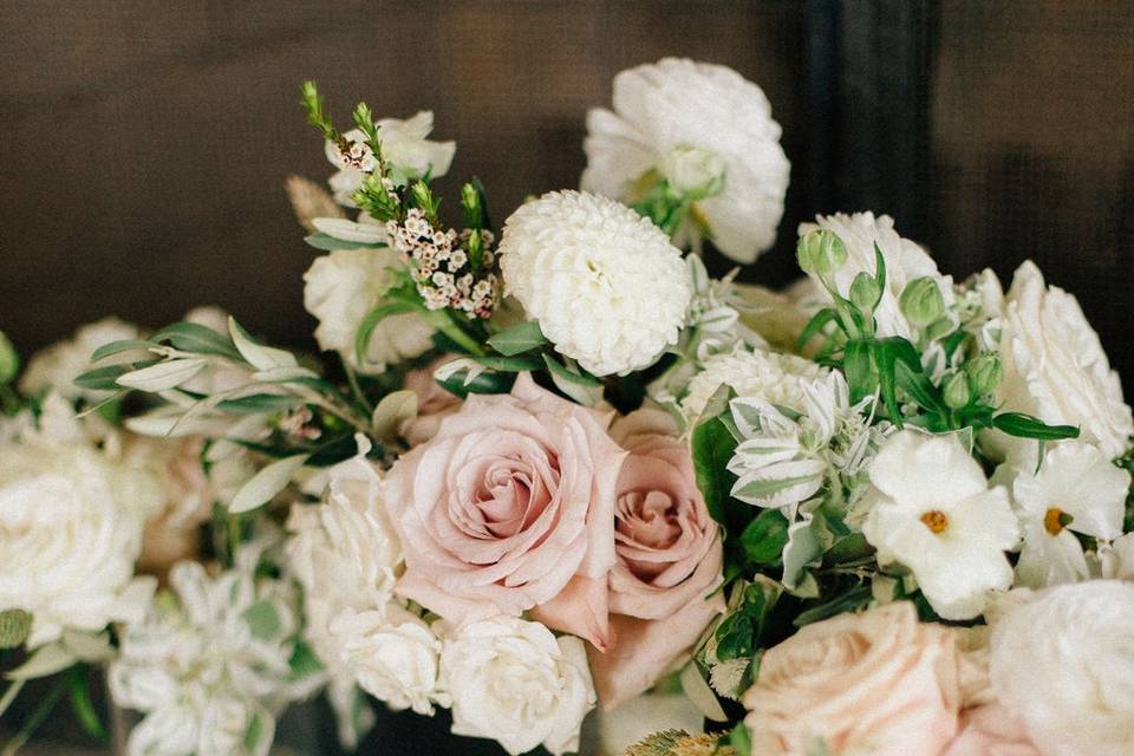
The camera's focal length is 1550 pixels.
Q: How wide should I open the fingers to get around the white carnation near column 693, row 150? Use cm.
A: roughly 7.0 cm
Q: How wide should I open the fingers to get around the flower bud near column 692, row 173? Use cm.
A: roughly 2.3 cm
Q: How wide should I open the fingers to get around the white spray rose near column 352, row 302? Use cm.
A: roughly 4.5 cm
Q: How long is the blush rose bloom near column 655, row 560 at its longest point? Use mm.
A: roughly 84 mm
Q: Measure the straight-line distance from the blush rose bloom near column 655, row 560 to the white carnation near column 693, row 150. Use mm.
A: roughly 151 mm
